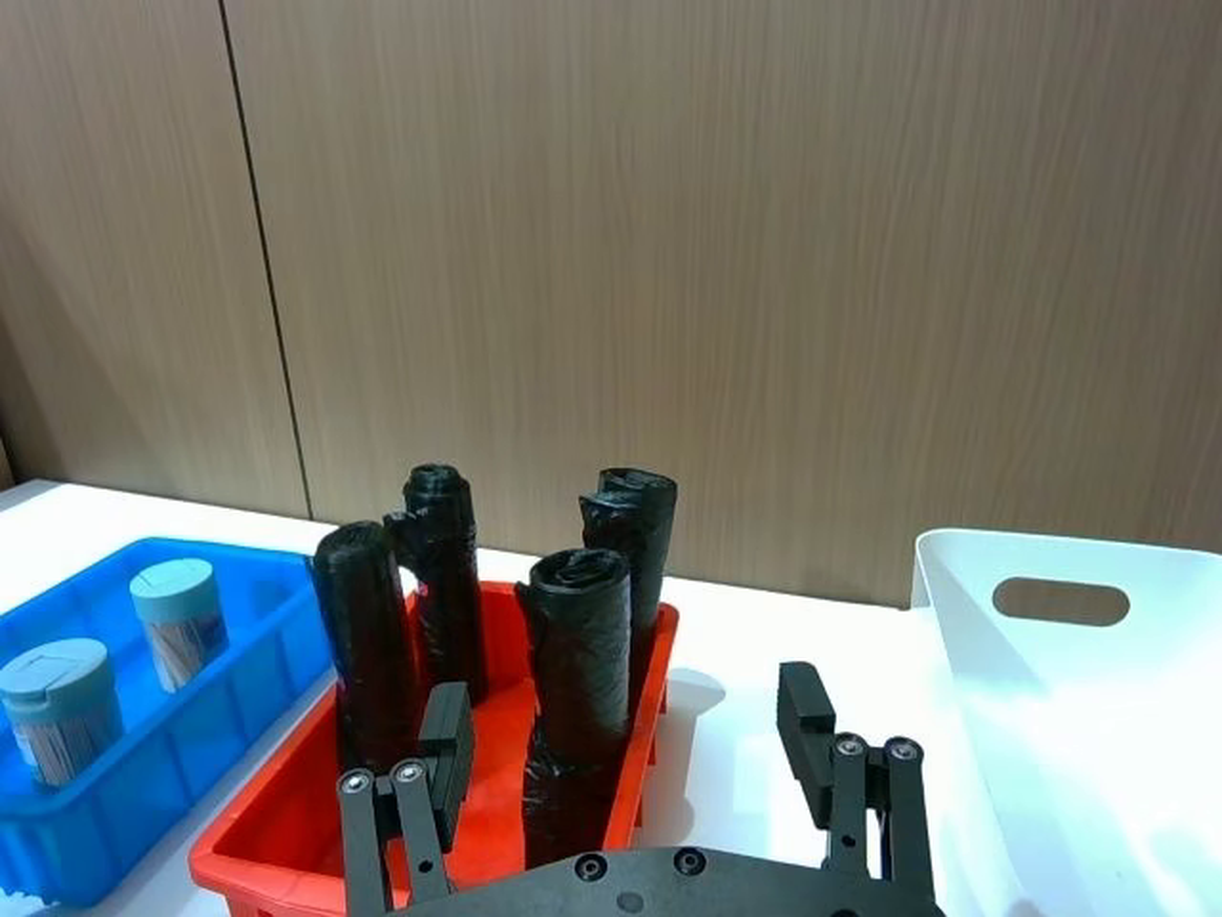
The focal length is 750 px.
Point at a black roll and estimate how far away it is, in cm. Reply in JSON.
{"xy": [358, 587], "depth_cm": 36.0}
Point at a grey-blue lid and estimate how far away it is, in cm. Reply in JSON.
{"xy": [58, 679], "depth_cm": 39.5}
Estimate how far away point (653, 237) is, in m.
0.566
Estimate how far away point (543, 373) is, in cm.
63.5
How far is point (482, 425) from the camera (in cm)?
67.1
